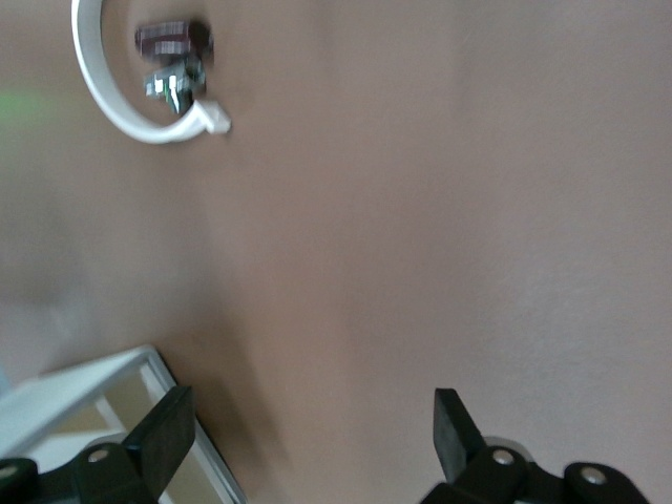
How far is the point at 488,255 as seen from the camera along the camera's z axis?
31.9cm

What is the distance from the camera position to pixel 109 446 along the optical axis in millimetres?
107

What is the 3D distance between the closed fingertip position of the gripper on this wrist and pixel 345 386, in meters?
0.275

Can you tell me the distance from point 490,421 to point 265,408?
262 millimetres

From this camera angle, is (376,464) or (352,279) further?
(376,464)

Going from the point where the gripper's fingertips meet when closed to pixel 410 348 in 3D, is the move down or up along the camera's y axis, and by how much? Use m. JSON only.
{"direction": "down", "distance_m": 0.023}

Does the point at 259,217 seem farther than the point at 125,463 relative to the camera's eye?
Yes

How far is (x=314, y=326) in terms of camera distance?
0.414 m

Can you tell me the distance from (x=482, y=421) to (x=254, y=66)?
37.6cm

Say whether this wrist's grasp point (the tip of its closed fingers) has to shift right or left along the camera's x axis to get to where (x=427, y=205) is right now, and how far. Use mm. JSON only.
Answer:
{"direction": "right", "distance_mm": 81}

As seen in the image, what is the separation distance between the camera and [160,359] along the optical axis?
1.764 feet

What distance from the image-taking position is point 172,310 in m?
0.494

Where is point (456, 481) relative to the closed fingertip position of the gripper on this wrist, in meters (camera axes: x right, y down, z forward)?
(0.036, -0.012, -0.074)

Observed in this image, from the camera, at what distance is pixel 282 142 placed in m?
0.353

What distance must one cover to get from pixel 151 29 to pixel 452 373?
1.297 ft

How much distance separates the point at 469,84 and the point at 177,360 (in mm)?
465

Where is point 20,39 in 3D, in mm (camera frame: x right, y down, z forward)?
(-339, -231, 431)

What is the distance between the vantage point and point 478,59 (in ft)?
0.897

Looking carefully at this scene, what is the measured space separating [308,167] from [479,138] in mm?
142

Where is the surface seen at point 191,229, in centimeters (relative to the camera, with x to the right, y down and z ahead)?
(-15.7, -2.9, 43.3)

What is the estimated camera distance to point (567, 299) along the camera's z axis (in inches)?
12.09

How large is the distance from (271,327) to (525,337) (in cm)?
25.0

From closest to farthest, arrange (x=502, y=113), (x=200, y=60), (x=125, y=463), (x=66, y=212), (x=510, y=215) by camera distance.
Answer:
(x=125, y=463) < (x=502, y=113) < (x=510, y=215) < (x=200, y=60) < (x=66, y=212)

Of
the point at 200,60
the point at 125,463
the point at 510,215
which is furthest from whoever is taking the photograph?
the point at 200,60

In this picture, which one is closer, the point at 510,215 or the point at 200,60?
the point at 510,215

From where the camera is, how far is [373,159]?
0.327 metres

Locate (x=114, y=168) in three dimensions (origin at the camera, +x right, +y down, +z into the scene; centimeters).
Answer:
(-24.7, -9.7, 44.6)
